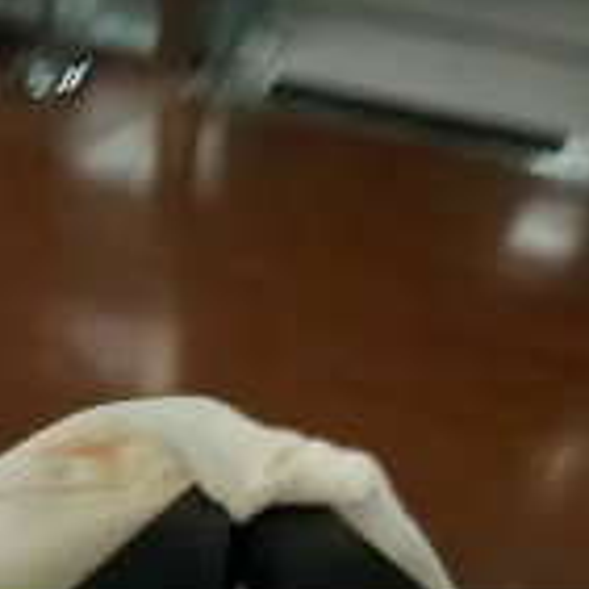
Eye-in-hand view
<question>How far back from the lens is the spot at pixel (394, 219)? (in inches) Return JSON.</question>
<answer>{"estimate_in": 50.2}</answer>
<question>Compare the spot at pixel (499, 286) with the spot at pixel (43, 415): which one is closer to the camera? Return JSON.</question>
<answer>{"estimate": "spot at pixel (43, 415)"}</answer>
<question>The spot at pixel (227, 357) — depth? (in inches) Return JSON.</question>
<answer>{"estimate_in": 40.7}</answer>
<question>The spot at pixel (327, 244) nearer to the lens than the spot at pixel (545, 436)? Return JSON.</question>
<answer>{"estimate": false}</answer>
